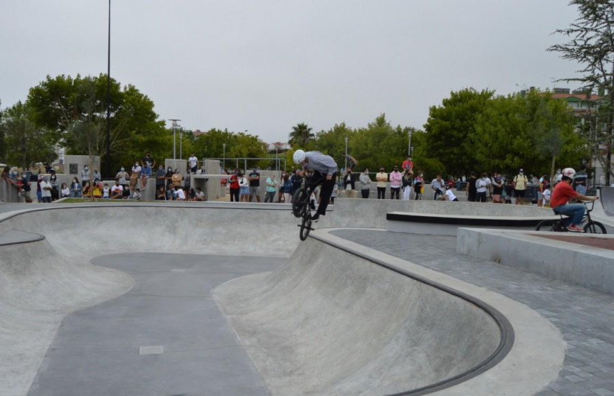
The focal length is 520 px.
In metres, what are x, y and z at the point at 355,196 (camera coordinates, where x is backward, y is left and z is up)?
(-26.62, -2.45, 0.07)

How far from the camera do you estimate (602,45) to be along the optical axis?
1129 inches

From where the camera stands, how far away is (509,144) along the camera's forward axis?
156ft

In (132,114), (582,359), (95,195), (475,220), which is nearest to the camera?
(582,359)

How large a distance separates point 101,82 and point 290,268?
49.2 m

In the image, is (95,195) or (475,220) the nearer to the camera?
(475,220)

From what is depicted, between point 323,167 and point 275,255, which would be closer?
point 323,167

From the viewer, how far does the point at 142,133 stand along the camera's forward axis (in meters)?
59.0

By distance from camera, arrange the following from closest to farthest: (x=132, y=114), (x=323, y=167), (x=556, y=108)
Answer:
(x=323, y=167) < (x=556, y=108) < (x=132, y=114)

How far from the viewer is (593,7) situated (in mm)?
28391

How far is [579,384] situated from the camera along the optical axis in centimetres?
347

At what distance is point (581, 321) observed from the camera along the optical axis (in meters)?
5.12

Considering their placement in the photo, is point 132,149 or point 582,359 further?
point 132,149

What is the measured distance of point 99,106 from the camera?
183 feet

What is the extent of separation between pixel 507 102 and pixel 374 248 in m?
44.7

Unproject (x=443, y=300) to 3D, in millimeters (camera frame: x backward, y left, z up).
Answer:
(-5645, -1468, -1111)

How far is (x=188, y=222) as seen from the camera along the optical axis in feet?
62.4

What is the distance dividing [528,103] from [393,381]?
4552 centimetres

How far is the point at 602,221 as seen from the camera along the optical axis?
1662 centimetres

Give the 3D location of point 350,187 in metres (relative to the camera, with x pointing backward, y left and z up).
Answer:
(-25.53, -2.11, 0.53)

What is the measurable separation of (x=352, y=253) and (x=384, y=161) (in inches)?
2429

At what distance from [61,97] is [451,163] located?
139 feet

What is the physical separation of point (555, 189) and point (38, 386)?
31.6 feet
